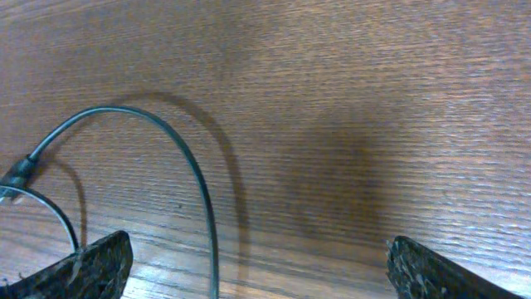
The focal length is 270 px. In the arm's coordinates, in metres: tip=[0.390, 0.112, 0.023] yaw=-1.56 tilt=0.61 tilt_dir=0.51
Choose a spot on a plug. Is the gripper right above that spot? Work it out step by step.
Plug: at (17, 177)
Going straight down, the gripper lands at: (284, 231)
Offset right in the picture ≈ -0.179 m
Offset up in the picture ≈ 0.023 m
Picture right, in the arm's axes = (cos(yaw), sin(yaw)) = (cos(-1.56), sin(-1.56)) = (0.011, -1.000)
Picture up, in the arm's axes = (-sin(yaw), cos(yaw)) = (1.000, 0.011)
Move = offset right × picture right + offset up × picture up = -0.179 × (0.011, -1.000) + 0.023 × (1.000, 0.011) = (0.021, 0.179) m
Goal = tip + move = (0.390, 0.112) + (0.021, 0.179) = (0.411, 0.291) m
Length of the move = √(0.021² + 0.179²) = 0.180 m
Lined up (within 0.02 m)? 0.180 ≥ 0.02, so no
